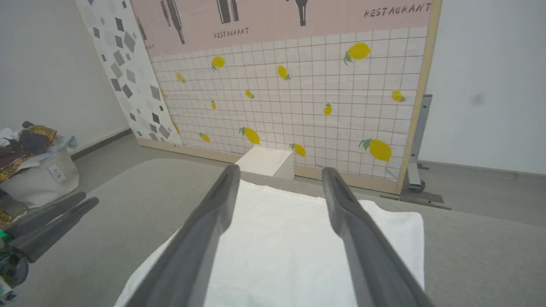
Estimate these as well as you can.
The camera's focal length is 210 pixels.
Which is further into the scene, the surface at (230, 175) or the surface at (428, 42)? Answer in a sentence.
Answer:
Of the surface at (230, 175) and the surface at (428, 42), the one farther from the camera is the surface at (428, 42).
Would you say the surface at (245, 102) lies more than 190 cm from where the camera is?
Answer:
No.
How far is the surface at (61, 75) from where the picture was taken? Answer in a sentence.
Answer:
The camera depth at the surface at (61, 75) is 148 cm.
Depth-wise, the surface at (280, 251) or the surface at (466, 56): which comes first? Answer in a sentence.
Answer:
Of the surface at (466, 56) and the surface at (280, 251), the one nearer the lens is the surface at (280, 251).
What's the distance to the surface at (225, 272) from the camera position? Answer in a sentence.
Answer:
Seen from the camera, the surface at (225, 272) lies at a depth of 28 cm.
What distance is there between the surface at (466, 56) and the surface at (61, 75)? Answer in a sentence.
Answer:
The real-world distance between the surface at (466, 56) and the surface at (61, 75) is approximately 238 cm.
